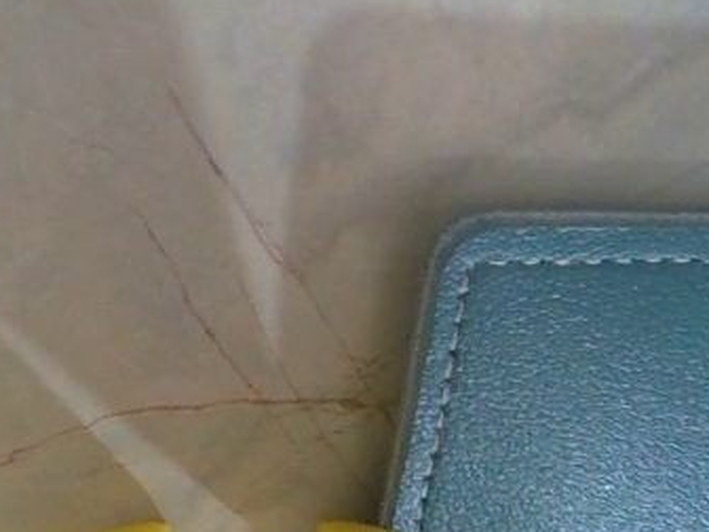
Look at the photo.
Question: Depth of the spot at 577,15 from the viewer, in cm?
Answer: 7.4 centimetres.

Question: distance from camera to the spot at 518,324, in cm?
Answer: 8.6 centimetres.

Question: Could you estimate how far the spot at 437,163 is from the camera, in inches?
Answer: 3.0 inches.

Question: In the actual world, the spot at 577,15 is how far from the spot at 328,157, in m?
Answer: 0.024 metres.

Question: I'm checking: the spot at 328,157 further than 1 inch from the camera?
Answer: Yes.

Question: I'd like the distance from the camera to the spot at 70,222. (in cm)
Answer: 7.1 centimetres.

